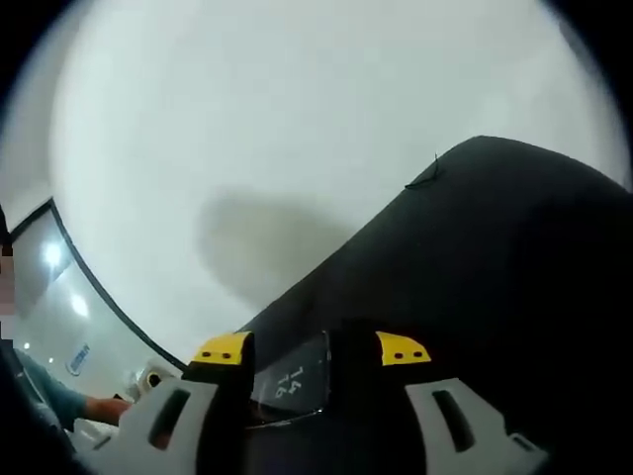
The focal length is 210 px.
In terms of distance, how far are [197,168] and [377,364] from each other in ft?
1.065

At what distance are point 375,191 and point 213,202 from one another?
0.779 ft

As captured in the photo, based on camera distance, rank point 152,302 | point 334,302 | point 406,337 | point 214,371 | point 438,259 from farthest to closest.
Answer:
point 152,302
point 334,302
point 438,259
point 406,337
point 214,371

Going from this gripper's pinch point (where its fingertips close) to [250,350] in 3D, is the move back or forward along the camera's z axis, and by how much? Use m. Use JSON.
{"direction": "back", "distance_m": 0.038}

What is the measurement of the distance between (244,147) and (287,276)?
0.694 feet

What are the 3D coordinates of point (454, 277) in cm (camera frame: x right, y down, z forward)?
(7.7, 2.2, 9.6)

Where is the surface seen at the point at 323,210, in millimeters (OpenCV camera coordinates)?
(11, -35, 273)

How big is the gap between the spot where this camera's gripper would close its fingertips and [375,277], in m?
0.056

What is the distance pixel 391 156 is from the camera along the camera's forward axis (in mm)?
222

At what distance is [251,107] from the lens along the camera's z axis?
216mm

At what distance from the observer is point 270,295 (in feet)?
1.232

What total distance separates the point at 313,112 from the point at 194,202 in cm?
23.3

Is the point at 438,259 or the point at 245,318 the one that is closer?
the point at 438,259

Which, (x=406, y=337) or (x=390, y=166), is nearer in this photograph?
(x=406, y=337)

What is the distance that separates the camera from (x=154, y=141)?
9.95 inches

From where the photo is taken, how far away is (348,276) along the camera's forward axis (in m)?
0.202

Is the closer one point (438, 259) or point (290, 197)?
point (438, 259)

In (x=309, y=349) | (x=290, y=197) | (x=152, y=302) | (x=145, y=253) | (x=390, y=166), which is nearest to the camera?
(x=309, y=349)

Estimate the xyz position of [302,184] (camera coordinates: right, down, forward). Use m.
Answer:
(-0.017, -0.067, 0.260)

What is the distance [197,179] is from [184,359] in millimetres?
1019

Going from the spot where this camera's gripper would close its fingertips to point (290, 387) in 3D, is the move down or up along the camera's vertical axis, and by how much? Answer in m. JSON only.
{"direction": "down", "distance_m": 0.055}

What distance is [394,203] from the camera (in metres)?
0.223

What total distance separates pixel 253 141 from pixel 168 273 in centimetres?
39.4

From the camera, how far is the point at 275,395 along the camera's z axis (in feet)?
0.418

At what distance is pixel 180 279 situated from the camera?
41.5 centimetres

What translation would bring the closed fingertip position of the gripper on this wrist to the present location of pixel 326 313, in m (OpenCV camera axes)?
(0.000, 0.016, 0.059)

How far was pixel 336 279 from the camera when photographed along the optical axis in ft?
0.728
